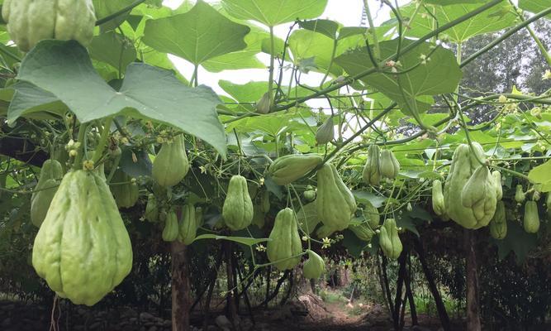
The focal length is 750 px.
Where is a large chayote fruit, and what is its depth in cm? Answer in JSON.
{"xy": [82, 240], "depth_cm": 78.8}
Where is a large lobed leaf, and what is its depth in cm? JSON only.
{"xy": [130, 98], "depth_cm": 78.4}
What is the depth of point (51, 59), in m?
0.785
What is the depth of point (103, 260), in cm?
79.0
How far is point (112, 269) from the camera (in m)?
0.799
